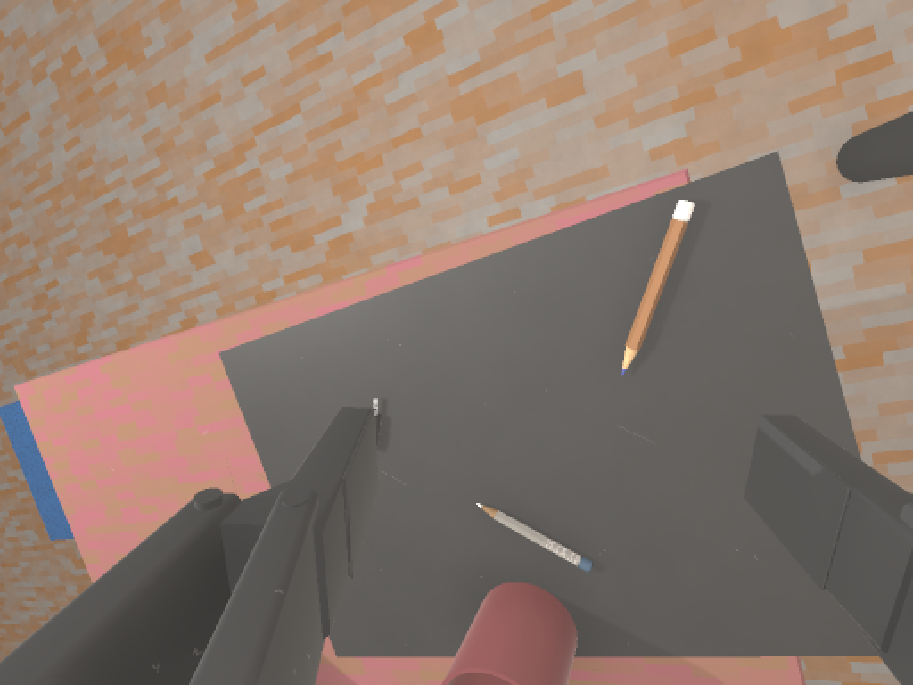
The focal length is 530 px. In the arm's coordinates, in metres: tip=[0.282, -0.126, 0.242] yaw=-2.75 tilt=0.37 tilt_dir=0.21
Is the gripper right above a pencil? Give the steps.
Pencil: pixel (657, 279)
Going straight down, the gripper lands at: (631, 309)
Gap right in the image ≈ 0.014 m
Gap up in the image ≈ 0.021 m
Image right, in the arm's axes = (cos(yaw), sin(yaw)) = (cos(-2.75), sin(-2.75)) = (-0.924, -0.382)
Image up, in the arm's axes = (-sin(yaw), cos(yaw)) = (0.382, -0.924)
Move = gap right * image right + gap up * image up = 0.014 * (-0.924, -0.382) + 0.021 * (0.382, -0.924) = (-0.005, -0.025) m
Goal = tip + move = (0.282, -0.126) + (-0.005, -0.025) = (0.277, -0.151) m
Length of the move = sqrt((-0.005)^2 + (-0.025)^2) = 0.025 m
Lined up (within 0.02 m)? 0.025 >= 0.02, so no
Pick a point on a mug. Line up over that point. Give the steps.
Mug: pixel (516, 641)
Going straight down, the gripper lands at: (631, 309)
Gap right in the image ≈ -0.051 m
Gap up in the image ≈ -0.217 m
Image right, in the arm's axes = (cos(yaw), sin(yaw)) = (cos(-2.75), sin(-2.75)) = (-0.924, -0.382)
Image up, in the arm's axes = (-sin(yaw), cos(yaw)) = (0.382, -0.924)
Move = gap right * image right + gap up * image up = -0.051 * (-0.924, -0.382) + (-0.217) * (0.382, -0.924) = (-0.036, 0.220) m
Goal = tip + move = (0.282, -0.126) + (-0.036, 0.220) = (0.246, 0.094) m
Length of the move = sqrt((-0.036)^2 + 0.220^2) = 0.223 m
Lined up to begin with (within 0.02 m)? 0.223 >= 0.02, so no
